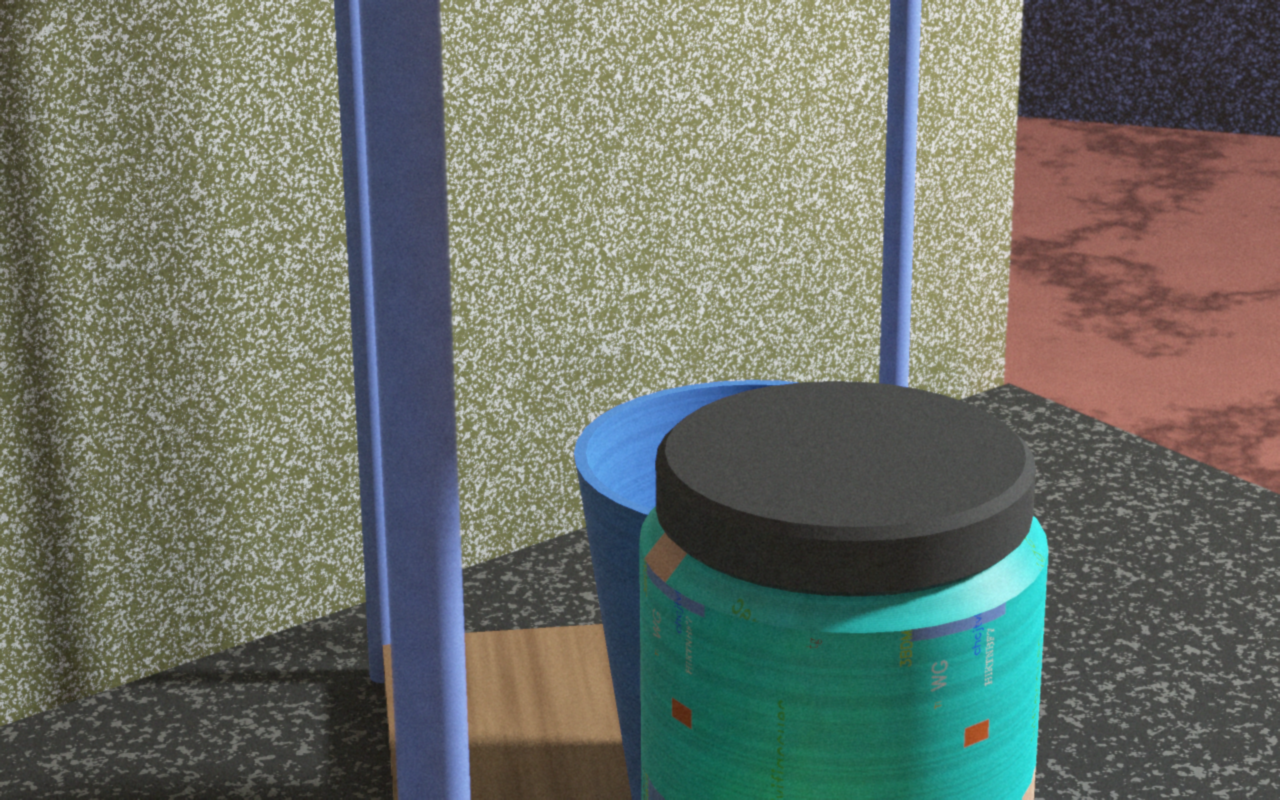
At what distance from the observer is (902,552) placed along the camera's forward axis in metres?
0.507

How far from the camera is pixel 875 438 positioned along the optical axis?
1.787 ft

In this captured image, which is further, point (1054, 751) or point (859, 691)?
point (1054, 751)

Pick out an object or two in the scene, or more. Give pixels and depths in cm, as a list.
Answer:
- jar (841, 600): 51.1 cm

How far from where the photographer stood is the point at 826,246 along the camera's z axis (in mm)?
928

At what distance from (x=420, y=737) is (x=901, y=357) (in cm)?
47.1

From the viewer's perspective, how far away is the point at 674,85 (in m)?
0.862

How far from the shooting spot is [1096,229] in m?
3.070

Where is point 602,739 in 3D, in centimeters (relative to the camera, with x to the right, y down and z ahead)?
(-1.0, 9.3, 72.4)

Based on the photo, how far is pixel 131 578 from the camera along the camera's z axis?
0.788 m

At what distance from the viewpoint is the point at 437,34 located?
0.900 feet

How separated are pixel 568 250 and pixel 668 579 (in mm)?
338

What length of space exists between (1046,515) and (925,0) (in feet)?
0.608

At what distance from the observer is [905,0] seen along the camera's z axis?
720mm

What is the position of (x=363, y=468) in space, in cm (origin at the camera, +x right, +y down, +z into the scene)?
(-7.9, 2.0, 75.5)

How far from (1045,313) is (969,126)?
1.892m

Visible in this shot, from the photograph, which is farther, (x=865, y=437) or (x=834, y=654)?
(x=865, y=437)

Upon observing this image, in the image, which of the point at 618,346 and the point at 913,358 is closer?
the point at 618,346
